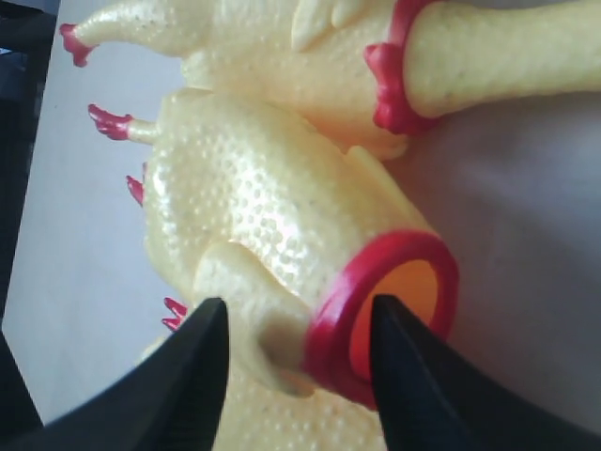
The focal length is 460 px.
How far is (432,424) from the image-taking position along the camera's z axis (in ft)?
0.230

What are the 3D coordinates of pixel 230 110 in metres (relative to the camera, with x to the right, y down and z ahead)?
(-0.022, -0.030, 0.146)

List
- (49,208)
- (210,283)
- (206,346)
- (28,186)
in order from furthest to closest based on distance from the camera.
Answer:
(28,186) > (49,208) > (210,283) > (206,346)

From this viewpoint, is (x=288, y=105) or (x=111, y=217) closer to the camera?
(x=288, y=105)

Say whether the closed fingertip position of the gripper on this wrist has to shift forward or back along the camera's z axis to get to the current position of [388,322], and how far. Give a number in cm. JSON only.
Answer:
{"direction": "back", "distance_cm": 2.1}

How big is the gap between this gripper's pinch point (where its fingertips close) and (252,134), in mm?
57

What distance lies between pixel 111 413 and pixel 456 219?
14.7 centimetres

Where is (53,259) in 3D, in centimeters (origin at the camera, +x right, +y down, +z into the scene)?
(-29.8, 6.5, 56.6)

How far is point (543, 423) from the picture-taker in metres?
0.063

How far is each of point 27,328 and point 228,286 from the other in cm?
61.6

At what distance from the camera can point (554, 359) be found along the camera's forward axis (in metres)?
0.152

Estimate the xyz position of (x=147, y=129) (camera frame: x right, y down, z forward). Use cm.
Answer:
(-8.5, -4.3, 26.3)

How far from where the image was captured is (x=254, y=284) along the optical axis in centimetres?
11.6

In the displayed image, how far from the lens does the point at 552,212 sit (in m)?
0.157

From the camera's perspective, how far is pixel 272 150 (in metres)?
0.129

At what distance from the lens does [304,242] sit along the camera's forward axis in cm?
11.1

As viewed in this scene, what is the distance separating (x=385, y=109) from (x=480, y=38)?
0.035 m

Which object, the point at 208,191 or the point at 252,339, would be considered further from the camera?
the point at 208,191

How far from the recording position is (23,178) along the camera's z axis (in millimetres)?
1619

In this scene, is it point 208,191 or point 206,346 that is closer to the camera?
point 206,346

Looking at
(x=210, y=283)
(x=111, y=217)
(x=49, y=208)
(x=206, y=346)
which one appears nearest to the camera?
(x=206, y=346)

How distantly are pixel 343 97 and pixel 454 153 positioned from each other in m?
0.052

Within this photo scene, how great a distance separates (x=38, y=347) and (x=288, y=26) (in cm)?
56.1

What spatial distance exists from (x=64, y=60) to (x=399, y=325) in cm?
67.6

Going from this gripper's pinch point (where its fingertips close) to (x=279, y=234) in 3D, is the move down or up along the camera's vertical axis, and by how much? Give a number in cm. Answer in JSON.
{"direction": "up", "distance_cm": 2.5}

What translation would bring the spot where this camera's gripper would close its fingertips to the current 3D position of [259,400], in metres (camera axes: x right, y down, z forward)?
(-0.013, 0.033, 0.036)

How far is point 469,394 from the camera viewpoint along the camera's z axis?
72 mm
